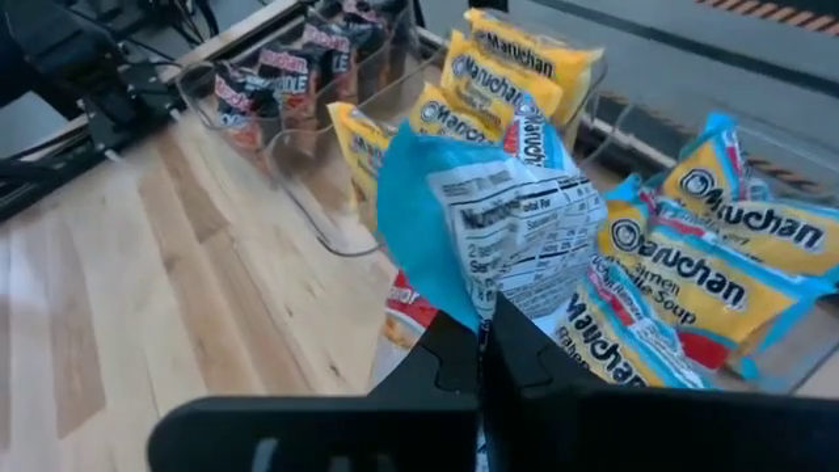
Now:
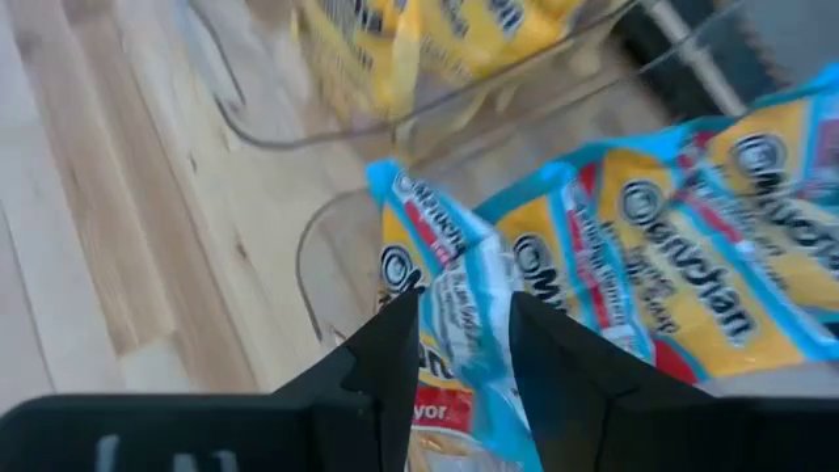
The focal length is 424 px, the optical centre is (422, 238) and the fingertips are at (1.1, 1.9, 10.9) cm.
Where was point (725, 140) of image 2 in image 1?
[671, 182]
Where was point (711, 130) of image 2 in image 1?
[659, 179]
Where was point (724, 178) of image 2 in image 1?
[682, 206]
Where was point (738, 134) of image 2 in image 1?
[677, 176]
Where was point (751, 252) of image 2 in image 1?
[717, 238]
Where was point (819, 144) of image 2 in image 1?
[733, 163]
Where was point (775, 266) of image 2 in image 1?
[745, 248]
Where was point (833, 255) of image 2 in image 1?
[781, 227]
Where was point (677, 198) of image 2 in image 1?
[650, 224]
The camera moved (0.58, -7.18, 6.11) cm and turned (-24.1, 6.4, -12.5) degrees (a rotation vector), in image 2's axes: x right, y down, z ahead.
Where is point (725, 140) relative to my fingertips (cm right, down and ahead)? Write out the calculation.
Match in image 1: (671, 182)
Lens distortion: small
Corrected for the turn = (671, 182) rotated by (24.1, -6.4, 12.5) degrees = (664, 48)
Parallax in y = 48 - 140 = -92 px
Pixels from centre = 48 - 238 = -190 px
Depth = (focal length * move down - pixels from centre * move ahead) / parallax = (424 * (-7.18) - (-190) * 6.11) / (-92) = (-3044.32 - (-1160.9)) / (-92) = -1883.42 / (-92) = 20.5 cm
Right of the camera ~ 14.9 cm
Down from the camera ~ -4.8 cm
From the fingertips = (right, down, depth) - fingertips = (14.9, -4.8, 20.5) - (1.1, 1.9, 10.9) = (13.8, -6.7, 9.6) cm
Between the fingers? no
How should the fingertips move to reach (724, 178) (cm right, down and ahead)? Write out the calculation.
Match in image 1: (682, 206)
Lens distortion: small
Corrected for the turn = (682, 206) rotated by (24.1, -6.4, 12.5) degrees = (662, 77)
Parallax in y = 77 - 178 = -101 px
Pixels from centre = 77 - 238 = -161 px
Depth = (focal length * move down - pixels from centre * move ahead) / parallax = (424 * (-7.18) - (-161) * 6.11) / (-101) = (-3044.32 - (-983.71)) / (-101) = -2060.61 / (-101) = 20.4 cm
Right of the camera ~ 14.7 cm
Down from the camera ~ -2.9 cm
From the fingertips = (right, down, depth) - fingertips = (14.7, -2.9, 20.4) - (1.1, 1.9, 10.9) = (13.6, -4.8, 9.5) cm
Between the fingers? no
